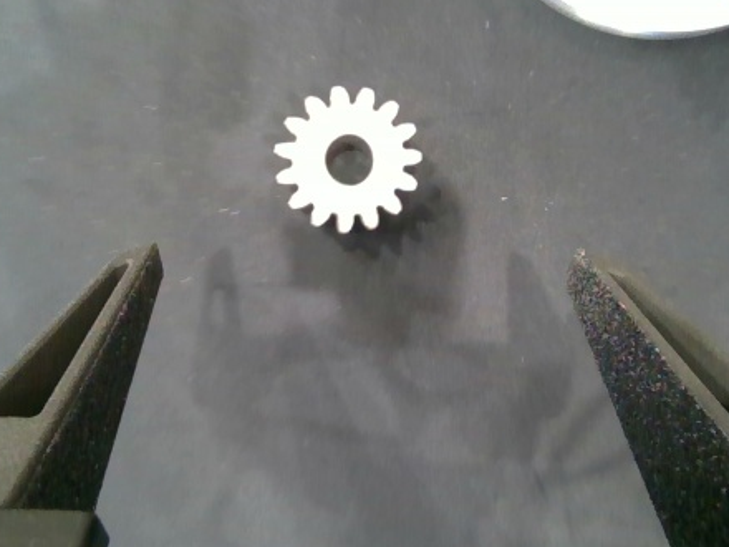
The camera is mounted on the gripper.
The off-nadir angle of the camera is 6 deg.
